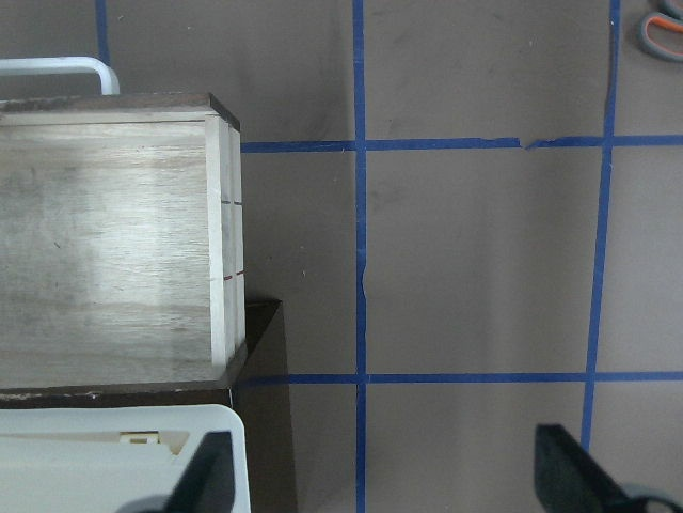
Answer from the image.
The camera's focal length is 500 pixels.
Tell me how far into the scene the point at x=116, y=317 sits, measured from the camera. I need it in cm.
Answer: approx. 38 centimeters
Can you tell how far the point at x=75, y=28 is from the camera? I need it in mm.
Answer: approx. 467 millimeters
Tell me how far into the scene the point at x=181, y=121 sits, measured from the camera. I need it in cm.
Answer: approx. 34 centimeters
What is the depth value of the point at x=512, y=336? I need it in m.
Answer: approx. 0.51 meters
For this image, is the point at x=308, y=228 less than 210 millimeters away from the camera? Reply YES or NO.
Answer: NO
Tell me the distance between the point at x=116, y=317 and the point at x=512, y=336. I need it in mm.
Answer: approx. 373 millimeters
